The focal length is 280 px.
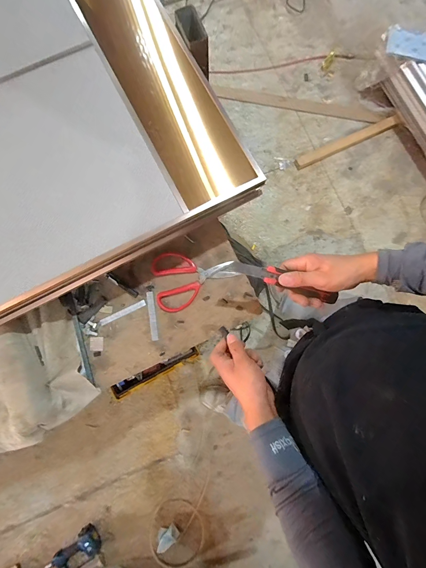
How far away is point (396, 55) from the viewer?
1491 millimetres

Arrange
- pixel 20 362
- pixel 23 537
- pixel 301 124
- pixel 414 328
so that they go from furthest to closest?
pixel 301 124
pixel 23 537
pixel 20 362
pixel 414 328

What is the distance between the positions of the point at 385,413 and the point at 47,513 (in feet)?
5.670

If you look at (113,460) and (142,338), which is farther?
(113,460)

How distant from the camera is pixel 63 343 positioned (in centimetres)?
56.8

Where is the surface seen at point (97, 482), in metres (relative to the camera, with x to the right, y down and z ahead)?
(-0.558, 0.954, 1.331)

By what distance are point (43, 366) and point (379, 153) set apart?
198.7 centimetres

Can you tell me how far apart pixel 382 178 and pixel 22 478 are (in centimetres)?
249.4

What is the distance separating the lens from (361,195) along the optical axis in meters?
1.601

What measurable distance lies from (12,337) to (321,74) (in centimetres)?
220.7

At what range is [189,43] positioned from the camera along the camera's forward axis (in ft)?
1.724

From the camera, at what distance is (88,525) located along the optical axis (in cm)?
131.0

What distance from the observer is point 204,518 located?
1.338m

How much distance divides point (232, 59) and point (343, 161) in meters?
0.989

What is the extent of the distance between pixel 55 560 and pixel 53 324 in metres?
1.436

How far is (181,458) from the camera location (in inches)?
53.74

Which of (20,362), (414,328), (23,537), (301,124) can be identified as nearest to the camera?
(414,328)

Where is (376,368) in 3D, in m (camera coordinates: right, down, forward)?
(0.189, 0.098, 0.320)

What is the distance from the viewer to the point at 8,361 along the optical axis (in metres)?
0.508

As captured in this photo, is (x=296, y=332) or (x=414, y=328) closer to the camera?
(x=414, y=328)

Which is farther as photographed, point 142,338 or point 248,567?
point 248,567

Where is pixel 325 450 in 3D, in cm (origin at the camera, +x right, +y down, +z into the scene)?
(14.4, 21.3, 35.3)

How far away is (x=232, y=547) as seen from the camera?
4.403 ft
